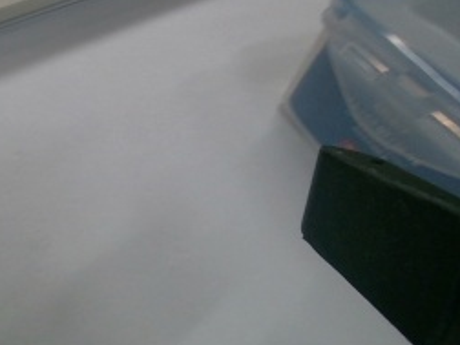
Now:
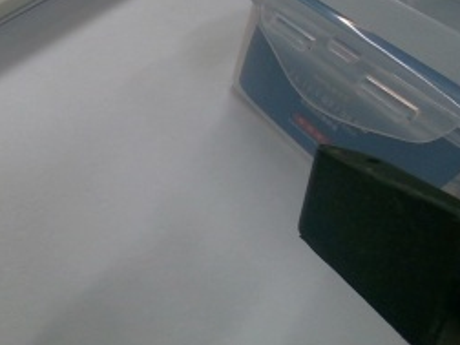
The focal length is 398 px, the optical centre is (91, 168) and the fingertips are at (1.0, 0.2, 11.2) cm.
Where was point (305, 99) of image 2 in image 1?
[361, 126]
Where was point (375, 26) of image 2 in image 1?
[447, 69]
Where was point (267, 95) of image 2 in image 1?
[316, 118]
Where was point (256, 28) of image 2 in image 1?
[321, 53]
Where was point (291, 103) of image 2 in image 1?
[341, 128]
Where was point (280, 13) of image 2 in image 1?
[354, 42]
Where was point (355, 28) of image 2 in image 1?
[431, 67]
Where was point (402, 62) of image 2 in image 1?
out of view
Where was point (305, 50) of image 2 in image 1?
[372, 80]
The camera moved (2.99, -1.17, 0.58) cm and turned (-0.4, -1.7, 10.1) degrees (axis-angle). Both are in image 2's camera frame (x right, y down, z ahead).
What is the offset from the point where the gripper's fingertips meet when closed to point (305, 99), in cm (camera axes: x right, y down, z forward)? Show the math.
Same point in image 1: (361, 126)
Lens distortion: small
With the camera's turn undone = (361, 126) rotated by (0.4, 1.7, -10.1) degrees = (367, 74)
Disparity in x = 367 - 305 = 62 px
Pixels from centre = 367 - 91 = 276 px
Depth = (focal length * move right - pixels from centre * move ahead) / disparity = (398 * 2.99 - 276 * 0.58) / 62 = (1190.02 - 160.08) / 62 = 1029.94 / 62 = 16.6 cm
Right of the camera = (x - centre x) * depth / focal length = (305 - 91) * 16.6 / 398 = 8.9 cm
Down from the camera = (y - centre y) * depth / focal length = (99 - 168) * 16.6 / 398 = -2.9 cm
From the fingertips = (right, down, depth) - fingertips = (8.9, -2.9, 16.6) - (1.0, 0.2, 11.2) = (7.9, -3.1, 5.4) cm
If I closed now, would that point be between the fingertips? no
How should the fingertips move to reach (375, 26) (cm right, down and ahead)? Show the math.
Same point in image 1: (447, 69)
Lens distortion: small
With the camera's turn undone = (447, 69) rotated by (0.4, 1.7, -10.1) degrees = (446, 0)
Disparity in x = 446 - 375 = 71 px
Pixels from centre = 446 - 91 = 355 px
Depth = (focal length * move right - pixels from centre * move ahead) / disparity = (398 * 2.99 - 355 * 0.58) / 71 = (1190.02 - 205.9) / 71 = 984.12 / 71 = 13.9 cm
Right of the camera = (x - centre x) * depth / focal length = (375 - 91) * 13.9 / 398 = 9.9 cm
Down from the camera = (y - centre y) * depth / focal length = (26 - 168) * 13.9 / 398 = -5.0 cm
From the fingertips = (right, down, depth) - fingertips = (9.9, -5.0, 13.9) - (1.0, 0.2, 11.2) = (8.9, -5.2, 2.7) cm
If I closed now, would that point be between the fingertips? no
